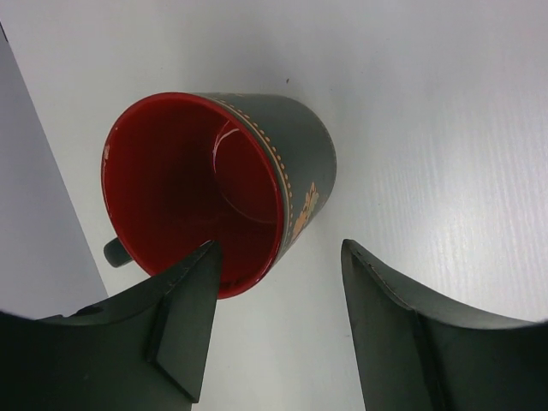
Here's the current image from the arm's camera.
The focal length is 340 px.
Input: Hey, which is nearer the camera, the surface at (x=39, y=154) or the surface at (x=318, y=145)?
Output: The surface at (x=318, y=145)
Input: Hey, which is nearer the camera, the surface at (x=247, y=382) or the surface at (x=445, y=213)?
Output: The surface at (x=445, y=213)
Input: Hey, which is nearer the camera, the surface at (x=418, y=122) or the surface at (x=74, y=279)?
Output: The surface at (x=418, y=122)
